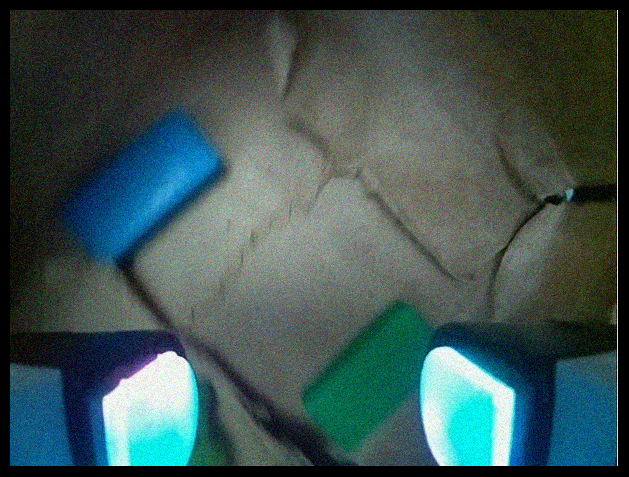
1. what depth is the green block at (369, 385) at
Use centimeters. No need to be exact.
13 centimeters
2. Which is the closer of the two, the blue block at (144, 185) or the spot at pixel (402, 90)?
the blue block at (144, 185)
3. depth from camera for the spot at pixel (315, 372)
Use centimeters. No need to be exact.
14 centimeters
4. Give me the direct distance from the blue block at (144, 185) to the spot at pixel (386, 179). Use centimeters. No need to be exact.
11 centimeters
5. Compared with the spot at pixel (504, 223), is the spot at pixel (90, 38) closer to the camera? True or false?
true
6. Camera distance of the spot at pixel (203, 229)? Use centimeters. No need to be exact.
14 centimeters
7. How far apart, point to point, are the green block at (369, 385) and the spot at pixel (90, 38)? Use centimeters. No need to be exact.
18 centimeters
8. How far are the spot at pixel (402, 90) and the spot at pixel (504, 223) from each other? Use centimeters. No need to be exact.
8 centimeters
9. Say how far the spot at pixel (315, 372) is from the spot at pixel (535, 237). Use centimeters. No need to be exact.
12 centimeters
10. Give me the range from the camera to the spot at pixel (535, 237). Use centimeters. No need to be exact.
14 centimeters
